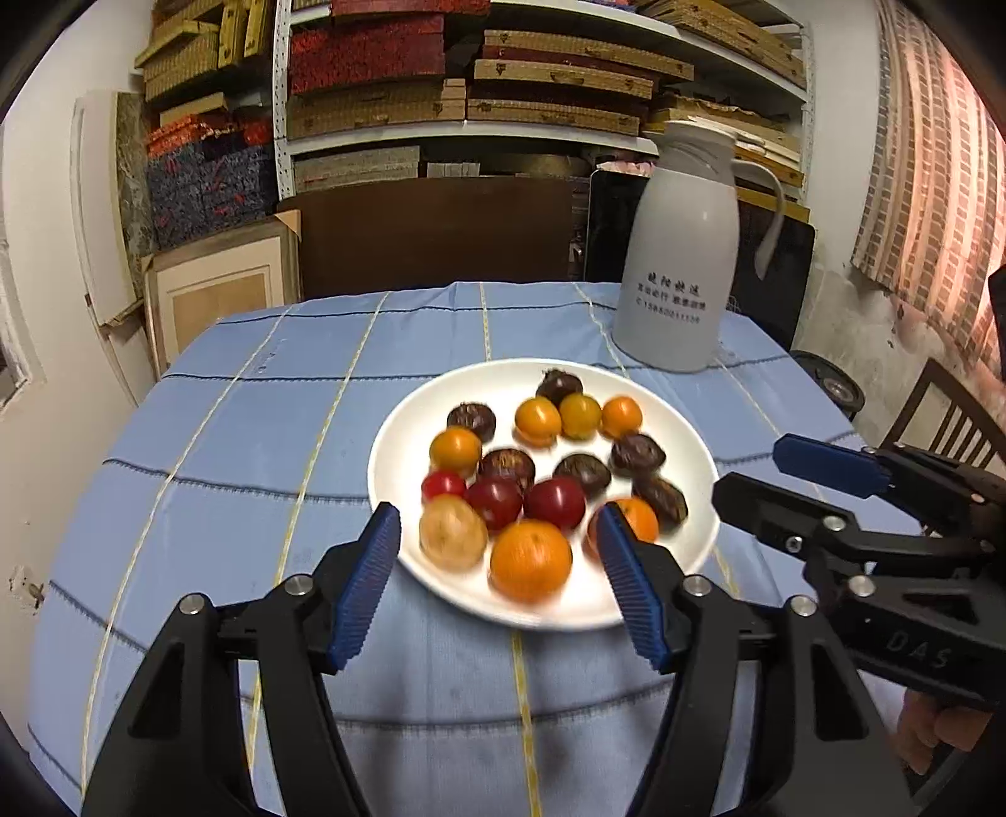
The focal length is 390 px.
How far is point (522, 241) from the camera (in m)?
1.090
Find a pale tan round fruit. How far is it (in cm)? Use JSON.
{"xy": [452, 531], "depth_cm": 20.5}
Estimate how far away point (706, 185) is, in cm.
31.4
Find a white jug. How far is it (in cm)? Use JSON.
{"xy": [686, 228], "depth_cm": 34.5}
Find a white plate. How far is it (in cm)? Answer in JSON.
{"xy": [501, 384], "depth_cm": 36.2}
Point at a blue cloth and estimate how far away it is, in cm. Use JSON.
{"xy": [427, 716], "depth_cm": 16.0}
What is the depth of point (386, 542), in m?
0.106
